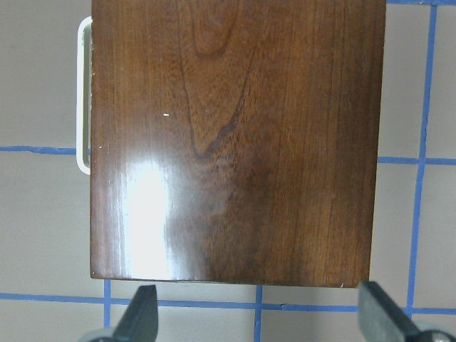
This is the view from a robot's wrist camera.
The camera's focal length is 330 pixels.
Prompt: remaining gripper advance to the white handle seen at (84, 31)? In centimeters, please.
Response: 20.7 centimetres

Prompt: gripper to the white handle: go left or go right?
Response: Left

Prompt: What's the end-effector-frame vertical offset between the gripper's line and the white handle? In centimeters, please.
Response: Up: 18.3 centimetres

